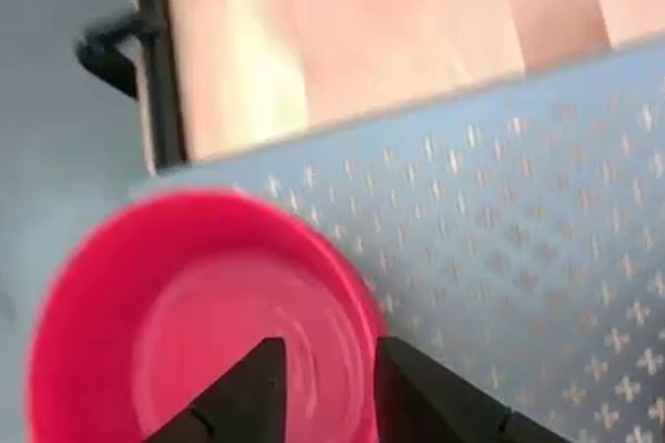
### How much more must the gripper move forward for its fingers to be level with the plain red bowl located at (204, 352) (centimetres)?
About 11.5 centimetres.

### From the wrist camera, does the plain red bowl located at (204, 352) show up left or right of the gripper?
Left.

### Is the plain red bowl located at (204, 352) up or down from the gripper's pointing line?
Down.

